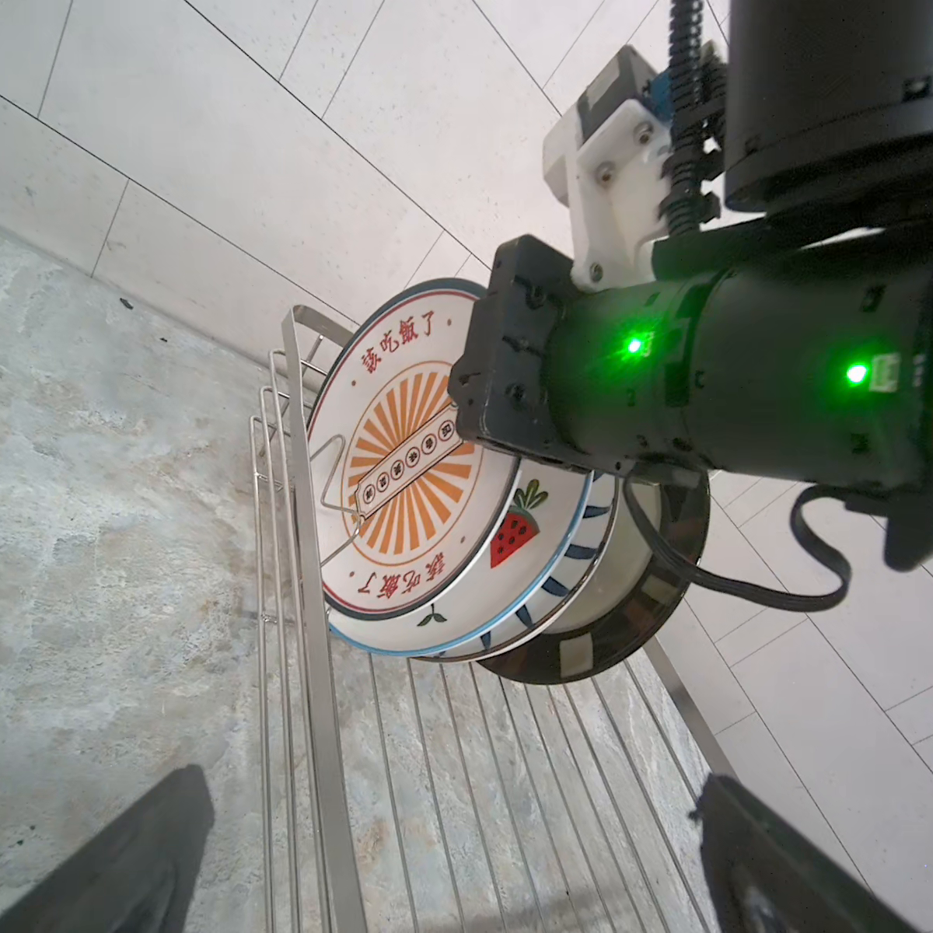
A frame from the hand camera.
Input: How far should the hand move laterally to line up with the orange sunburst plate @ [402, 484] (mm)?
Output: 26mm left to line up with the orange sunburst plate @ [402, 484].
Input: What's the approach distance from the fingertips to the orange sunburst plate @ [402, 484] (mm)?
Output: The orange sunburst plate @ [402, 484]: 213mm.
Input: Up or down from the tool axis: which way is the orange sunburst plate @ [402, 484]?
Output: To aim directly at the orange sunburst plate @ [402, 484], the end effector must shift, in its own frame, down.
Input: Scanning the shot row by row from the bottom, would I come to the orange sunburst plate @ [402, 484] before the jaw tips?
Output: No.
